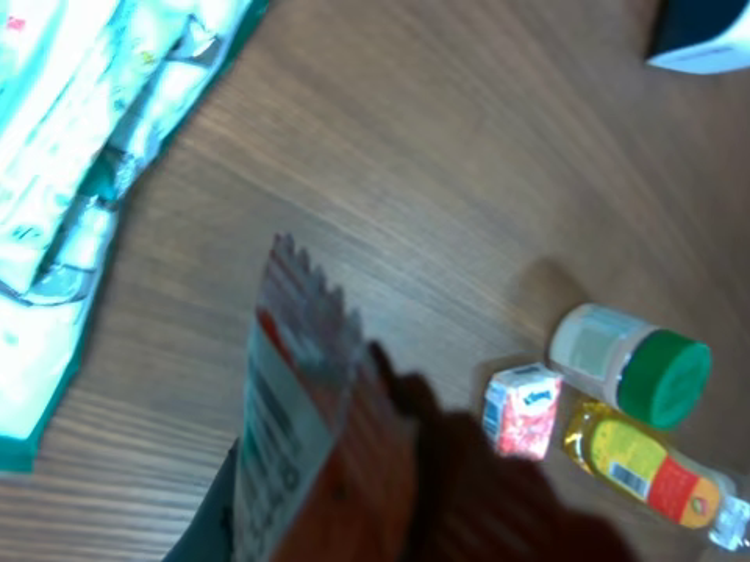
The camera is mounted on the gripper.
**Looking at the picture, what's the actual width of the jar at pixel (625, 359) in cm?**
6.2

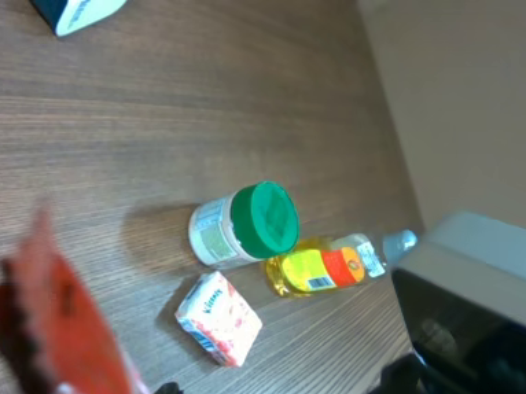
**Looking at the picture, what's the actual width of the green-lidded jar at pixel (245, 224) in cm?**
6.0

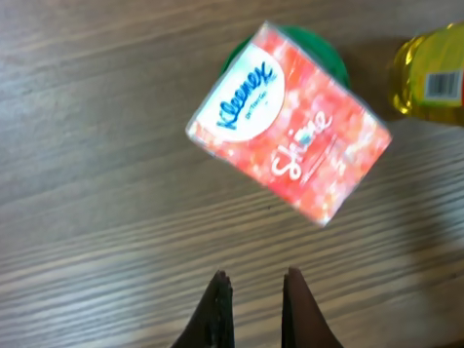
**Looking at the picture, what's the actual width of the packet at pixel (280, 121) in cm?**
7.2

